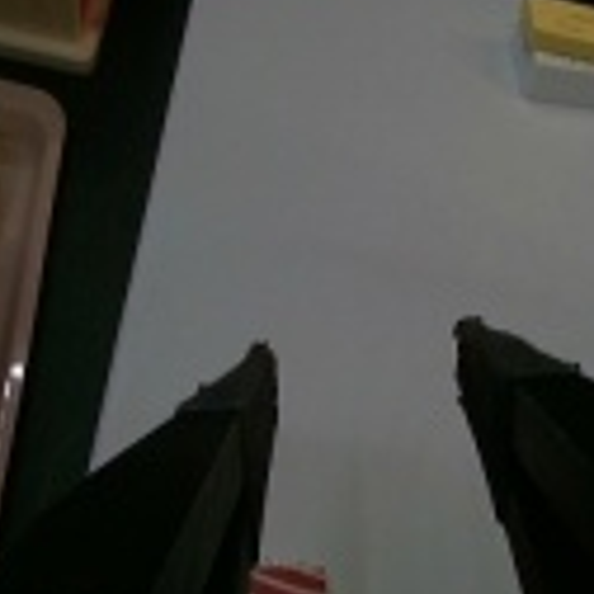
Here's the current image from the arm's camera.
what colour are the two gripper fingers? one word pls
Black

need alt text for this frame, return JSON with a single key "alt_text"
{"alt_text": "Dim wrist-camera view of an open gripper over a pale flat surface, with a few objects partly visible at the edges"}

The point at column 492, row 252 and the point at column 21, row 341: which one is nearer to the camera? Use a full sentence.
Looking at the point at column 492, row 252 and the point at column 21, row 341, the camera sits closer to the point at column 21, row 341.

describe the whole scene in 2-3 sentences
Two dark gripper fingers reach in from the bottom of the frame, spread apart over a mostly empty pale surface. A dark strip runs down the left side, with a pinkish rounded-corner tray-like item and part of another object on it. A yellow and white item sits in the top right corner, and a bit of something red pokes in at the bottom edge.

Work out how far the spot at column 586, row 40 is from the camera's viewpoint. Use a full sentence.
From the viewpoint of this photo, the spot at column 586, row 40 is 39.5 centimetres away.

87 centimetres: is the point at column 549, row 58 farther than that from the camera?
No

